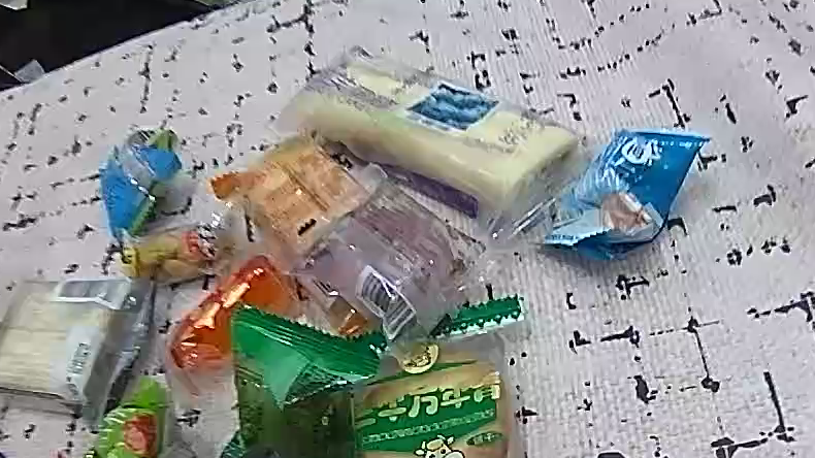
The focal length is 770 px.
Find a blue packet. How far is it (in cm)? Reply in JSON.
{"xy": [621, 198], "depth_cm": 24.4}
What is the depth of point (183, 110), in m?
0.384
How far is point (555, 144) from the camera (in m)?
0.269
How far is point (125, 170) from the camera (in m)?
0.328
